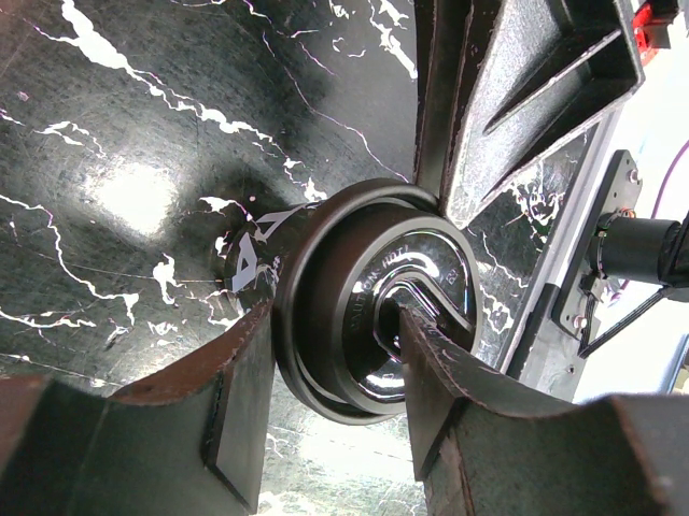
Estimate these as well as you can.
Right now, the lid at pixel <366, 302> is 20 mm from the gripper tips.
